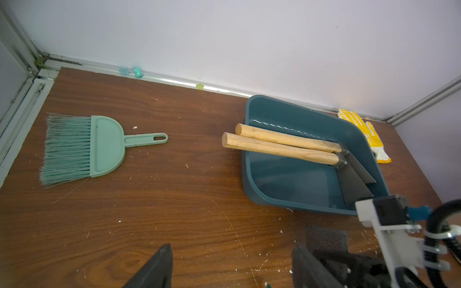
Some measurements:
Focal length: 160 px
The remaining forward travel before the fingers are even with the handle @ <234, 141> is eight inches.
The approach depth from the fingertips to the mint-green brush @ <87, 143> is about eight inches.
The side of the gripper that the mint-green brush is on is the left.
